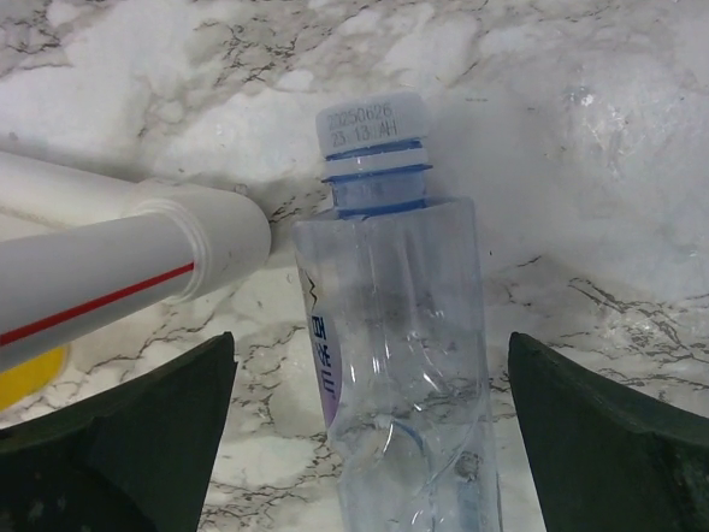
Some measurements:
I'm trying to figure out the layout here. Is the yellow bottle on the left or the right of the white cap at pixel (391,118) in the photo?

left

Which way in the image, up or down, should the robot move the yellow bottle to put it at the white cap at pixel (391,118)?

up

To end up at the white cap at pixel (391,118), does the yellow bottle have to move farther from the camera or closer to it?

closer

